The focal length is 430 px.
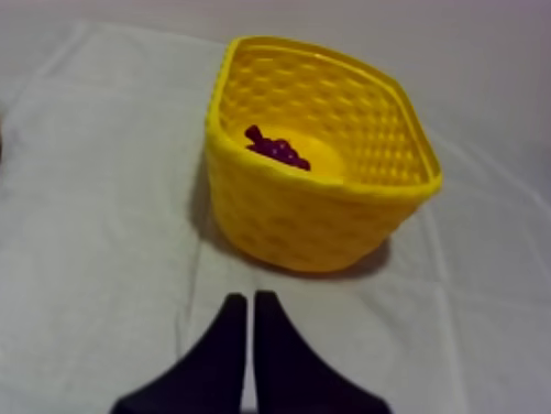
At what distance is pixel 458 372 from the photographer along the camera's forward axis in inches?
11.96

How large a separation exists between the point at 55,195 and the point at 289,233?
0.648 ft

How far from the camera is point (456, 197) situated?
0.471 meters

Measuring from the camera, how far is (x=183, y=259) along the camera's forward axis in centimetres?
31.5

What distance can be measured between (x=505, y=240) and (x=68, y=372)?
1.483ft

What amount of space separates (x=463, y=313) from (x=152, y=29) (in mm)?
552

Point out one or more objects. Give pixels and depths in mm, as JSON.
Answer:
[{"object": "yellow basket", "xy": [315, 209], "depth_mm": 265}]

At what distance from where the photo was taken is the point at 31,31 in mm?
509

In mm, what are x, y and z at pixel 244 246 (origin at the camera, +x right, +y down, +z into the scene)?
(-23, 29, 317)

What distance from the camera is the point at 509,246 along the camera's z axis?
43.7 centimetres

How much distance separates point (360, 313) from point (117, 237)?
197 mm

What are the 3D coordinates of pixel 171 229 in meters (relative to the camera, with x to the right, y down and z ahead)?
(-0.083, 0.018, 0.332)

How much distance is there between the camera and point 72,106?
410 mm

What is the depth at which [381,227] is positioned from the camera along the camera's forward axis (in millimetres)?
292

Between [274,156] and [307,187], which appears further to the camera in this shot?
[274,156]

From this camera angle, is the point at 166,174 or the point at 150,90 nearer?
the point at 166,174

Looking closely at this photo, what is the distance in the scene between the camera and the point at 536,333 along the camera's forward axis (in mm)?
354
